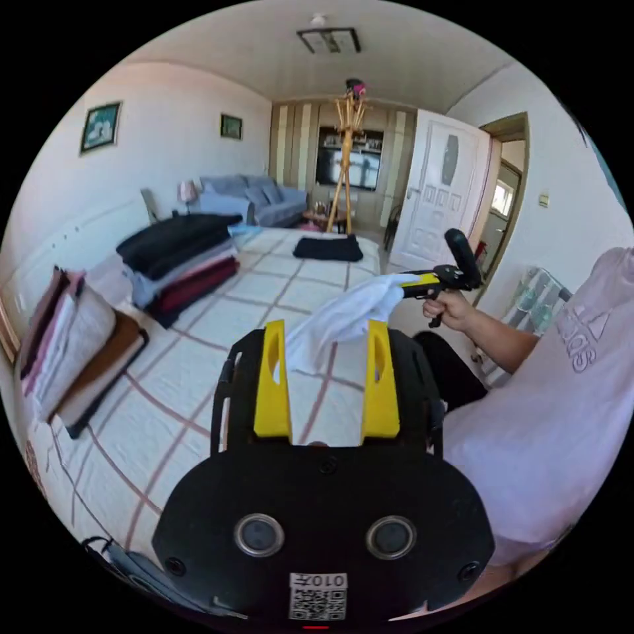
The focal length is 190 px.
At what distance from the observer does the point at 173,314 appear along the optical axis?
17.39 inches

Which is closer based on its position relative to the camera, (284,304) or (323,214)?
(284,304)

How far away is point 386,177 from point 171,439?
162.70 inches

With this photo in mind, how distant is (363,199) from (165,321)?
3829 mm

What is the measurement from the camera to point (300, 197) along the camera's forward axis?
3.025 metres

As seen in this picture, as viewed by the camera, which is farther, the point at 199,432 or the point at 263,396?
the point at 199,432

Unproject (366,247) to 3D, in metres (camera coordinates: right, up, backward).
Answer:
(0.265, 0.421, -0.955)

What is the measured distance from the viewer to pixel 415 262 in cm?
215.7

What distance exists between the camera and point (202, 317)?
474mm

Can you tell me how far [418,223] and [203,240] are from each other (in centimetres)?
226.6

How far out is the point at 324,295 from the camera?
579mm

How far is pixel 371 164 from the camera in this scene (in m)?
2.618

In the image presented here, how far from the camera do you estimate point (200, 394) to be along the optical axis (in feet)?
0.988

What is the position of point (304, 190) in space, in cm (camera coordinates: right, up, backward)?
(-29.7, 267.2, -316.3)

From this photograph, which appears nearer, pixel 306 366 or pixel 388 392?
pixel 388 392

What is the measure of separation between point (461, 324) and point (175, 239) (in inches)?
27.45

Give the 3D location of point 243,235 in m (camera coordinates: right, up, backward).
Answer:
(-0.468, 0.546, -1.019)

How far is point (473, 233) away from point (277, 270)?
7.785 ft

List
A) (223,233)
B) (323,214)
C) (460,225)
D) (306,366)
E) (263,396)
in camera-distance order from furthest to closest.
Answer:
(323,214) → (460,225) → (223,233) → (306,366) → (263,396)

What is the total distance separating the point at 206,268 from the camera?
1.635ft

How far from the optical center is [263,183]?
263.1cm

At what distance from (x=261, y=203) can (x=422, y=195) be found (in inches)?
89.89

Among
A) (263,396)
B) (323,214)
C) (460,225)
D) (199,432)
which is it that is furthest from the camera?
(323,214)
